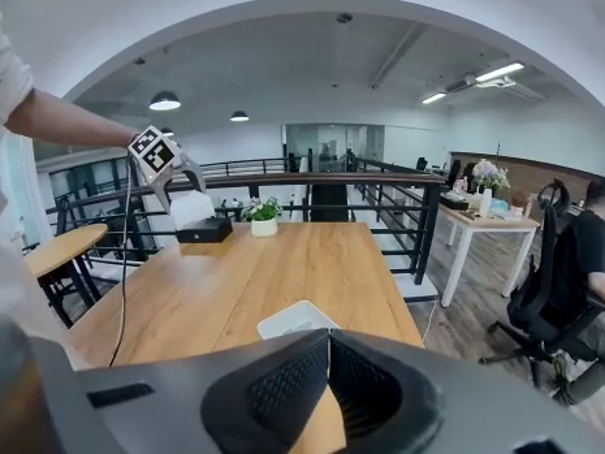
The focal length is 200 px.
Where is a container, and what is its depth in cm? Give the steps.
Position in the image: (298, 319)
Edges: (258, 324), (322, 313)
Span in pixels = √((322 - 258)² + (324 - 313)²) = 65 px
Real span ≈ 13.3 cm
Depth = focal length · real span / span in pixels = 200 · 13.3 / 65 = 40.9 cm
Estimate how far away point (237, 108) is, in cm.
505.8
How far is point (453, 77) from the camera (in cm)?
362.9
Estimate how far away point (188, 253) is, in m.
0.732
